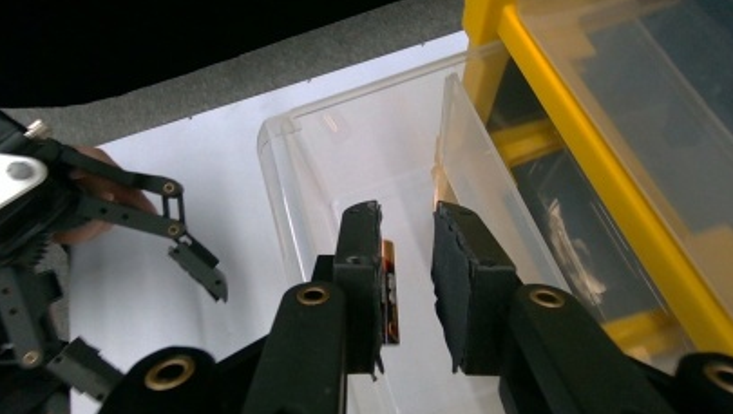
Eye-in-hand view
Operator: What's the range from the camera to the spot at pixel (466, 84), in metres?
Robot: 0.162
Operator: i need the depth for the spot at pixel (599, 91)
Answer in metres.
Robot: 0.114
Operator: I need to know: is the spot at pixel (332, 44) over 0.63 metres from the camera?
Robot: yes
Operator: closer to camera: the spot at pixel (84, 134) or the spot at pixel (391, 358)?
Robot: spot at pixel (391, 358)
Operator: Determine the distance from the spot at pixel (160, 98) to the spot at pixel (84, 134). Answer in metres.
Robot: 0.246
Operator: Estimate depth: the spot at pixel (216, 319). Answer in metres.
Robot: 0.314
